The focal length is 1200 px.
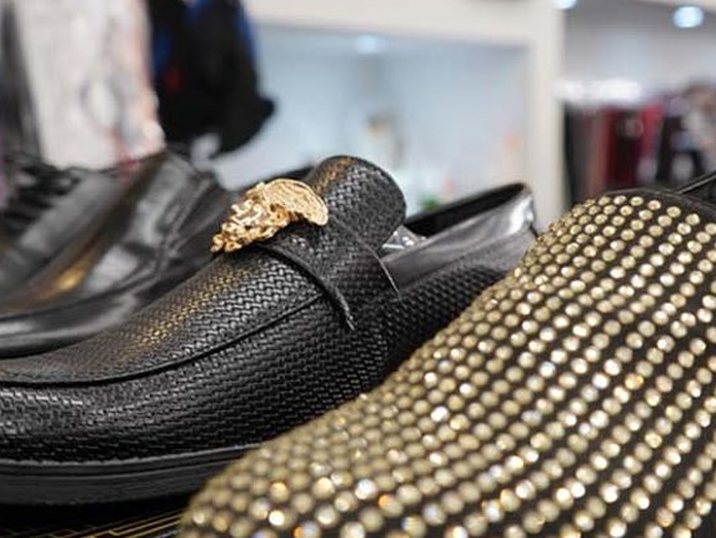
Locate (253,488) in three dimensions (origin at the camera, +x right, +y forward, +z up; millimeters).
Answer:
(-26, 299, -54)

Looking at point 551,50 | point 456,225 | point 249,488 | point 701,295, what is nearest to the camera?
point 249,488

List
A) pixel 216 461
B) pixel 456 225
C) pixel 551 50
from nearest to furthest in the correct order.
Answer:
pixel 216 461
pixel 456 225
pixel 551 50

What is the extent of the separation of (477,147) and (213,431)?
5.98ft

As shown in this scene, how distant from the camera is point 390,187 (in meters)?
0.51

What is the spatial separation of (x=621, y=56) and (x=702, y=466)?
9.85ft

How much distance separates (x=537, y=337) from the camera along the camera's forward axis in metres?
0.35

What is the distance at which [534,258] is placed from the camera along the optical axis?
39cm

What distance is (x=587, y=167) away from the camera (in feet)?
8.75

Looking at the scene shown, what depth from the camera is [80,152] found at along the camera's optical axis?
4.90 feet

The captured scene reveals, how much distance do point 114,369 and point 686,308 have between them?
211 millimetres

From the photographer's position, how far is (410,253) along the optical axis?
51 centimetres

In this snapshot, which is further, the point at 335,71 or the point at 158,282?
the point at 335,71

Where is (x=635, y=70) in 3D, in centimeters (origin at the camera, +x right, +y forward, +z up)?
(76, 324, 55)

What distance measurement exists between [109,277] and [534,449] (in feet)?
1.29

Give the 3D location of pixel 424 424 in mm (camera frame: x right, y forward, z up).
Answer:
(18, 320, -41)

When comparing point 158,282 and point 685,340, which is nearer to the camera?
point 685,340

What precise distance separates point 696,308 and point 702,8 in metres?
2.54

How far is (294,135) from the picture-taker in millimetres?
2282

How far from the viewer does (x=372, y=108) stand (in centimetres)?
236

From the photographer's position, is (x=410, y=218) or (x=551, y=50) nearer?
(x=410, y=218)

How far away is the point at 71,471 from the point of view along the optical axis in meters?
0.43

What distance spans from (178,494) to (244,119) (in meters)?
1.27
